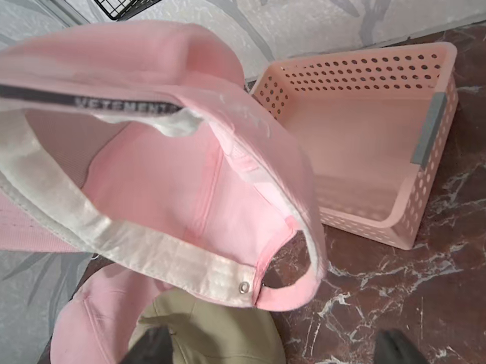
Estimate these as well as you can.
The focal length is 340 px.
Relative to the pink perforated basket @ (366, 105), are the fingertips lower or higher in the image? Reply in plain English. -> The fingertips are lower in the image.
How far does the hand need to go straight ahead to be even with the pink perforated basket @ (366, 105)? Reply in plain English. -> Close to 40.9 cm.
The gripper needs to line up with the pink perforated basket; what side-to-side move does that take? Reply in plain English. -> Best guess: 13.8 cm right.
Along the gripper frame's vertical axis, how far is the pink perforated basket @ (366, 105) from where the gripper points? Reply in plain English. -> You'd move 8.1 cm down.
